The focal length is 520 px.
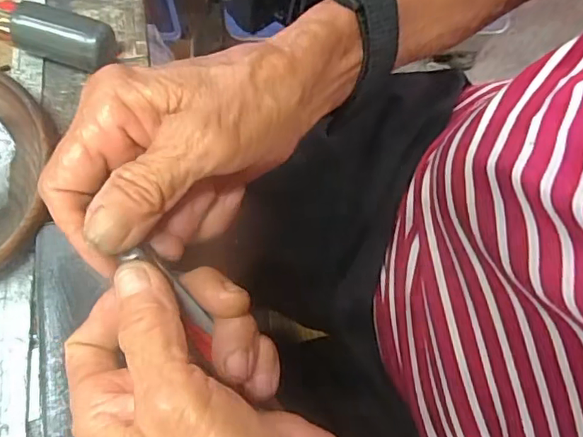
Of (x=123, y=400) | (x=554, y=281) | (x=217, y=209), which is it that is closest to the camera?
(x=123, y=400)

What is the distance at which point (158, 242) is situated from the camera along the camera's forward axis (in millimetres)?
192

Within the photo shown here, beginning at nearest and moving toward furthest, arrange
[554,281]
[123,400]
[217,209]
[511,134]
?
[123,400] → [217,209] → [554,281] → [511,134]

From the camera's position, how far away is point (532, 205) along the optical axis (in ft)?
0.800

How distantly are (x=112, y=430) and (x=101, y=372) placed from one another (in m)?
0.029

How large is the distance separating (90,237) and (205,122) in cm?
5.4

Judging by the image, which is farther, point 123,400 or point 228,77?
point 228,77

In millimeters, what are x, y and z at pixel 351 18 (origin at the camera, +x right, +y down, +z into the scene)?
(23, -82, 230)

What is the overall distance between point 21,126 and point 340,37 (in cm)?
15.1

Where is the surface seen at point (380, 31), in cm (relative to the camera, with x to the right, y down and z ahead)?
(3.6, -7.9, 23.9)

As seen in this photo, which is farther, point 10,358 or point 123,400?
point 10,358

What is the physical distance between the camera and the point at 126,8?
0.285 meters

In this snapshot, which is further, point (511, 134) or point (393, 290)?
point (393, 290)

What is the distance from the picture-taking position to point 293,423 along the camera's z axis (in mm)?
169

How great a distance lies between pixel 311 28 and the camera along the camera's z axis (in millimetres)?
214

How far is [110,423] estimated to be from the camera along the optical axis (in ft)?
0.490

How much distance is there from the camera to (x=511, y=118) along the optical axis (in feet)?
0.903

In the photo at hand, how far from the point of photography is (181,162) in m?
0.175

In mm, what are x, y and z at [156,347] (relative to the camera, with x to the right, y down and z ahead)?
(-41, 38, 149)

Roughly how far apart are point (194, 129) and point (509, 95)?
0.180m

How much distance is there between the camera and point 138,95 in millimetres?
177

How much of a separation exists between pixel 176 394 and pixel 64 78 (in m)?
0.198

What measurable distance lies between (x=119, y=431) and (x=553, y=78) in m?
0.256
